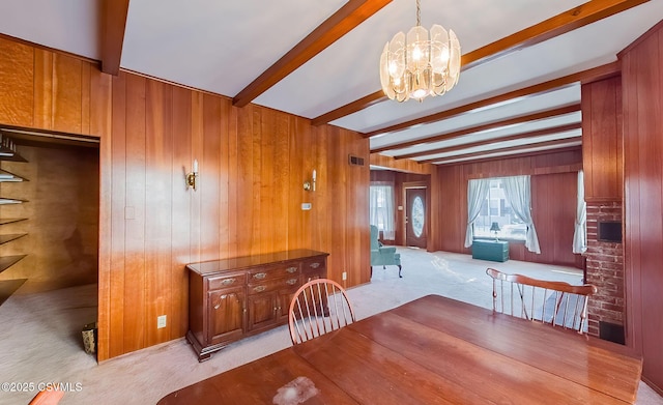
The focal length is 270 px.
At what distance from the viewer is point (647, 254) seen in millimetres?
2086

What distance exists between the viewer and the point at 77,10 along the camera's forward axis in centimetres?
178

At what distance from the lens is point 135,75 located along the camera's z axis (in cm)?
261

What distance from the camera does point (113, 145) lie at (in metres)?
2.49

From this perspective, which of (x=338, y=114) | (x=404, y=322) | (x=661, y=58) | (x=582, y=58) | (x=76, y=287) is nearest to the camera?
(x=404, y=322)

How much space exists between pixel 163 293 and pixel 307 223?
1914 millimetres

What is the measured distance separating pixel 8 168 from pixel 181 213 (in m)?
3.85

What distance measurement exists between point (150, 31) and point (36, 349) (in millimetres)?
3113

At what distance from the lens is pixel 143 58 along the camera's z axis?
2.37m

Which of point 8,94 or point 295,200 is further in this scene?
point 295,200

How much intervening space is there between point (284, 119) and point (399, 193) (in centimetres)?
619

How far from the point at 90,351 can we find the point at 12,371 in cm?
50

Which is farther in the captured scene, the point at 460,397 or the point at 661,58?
the point at 661,58

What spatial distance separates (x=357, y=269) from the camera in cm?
468

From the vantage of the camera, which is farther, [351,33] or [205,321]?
[205,321]

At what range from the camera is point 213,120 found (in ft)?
10.1

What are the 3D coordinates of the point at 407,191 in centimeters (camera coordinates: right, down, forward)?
(250, -37, 898)

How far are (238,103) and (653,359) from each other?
4322 mm

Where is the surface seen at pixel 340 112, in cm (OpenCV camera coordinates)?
(11, -117, 355)

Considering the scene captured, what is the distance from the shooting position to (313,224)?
4043 millimetres

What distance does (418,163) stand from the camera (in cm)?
777

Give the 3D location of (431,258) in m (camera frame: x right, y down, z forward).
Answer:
(2.62, 1.47, 7.16)

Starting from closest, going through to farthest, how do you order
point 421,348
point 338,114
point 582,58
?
point 421,348
point 582,58
point 338,114
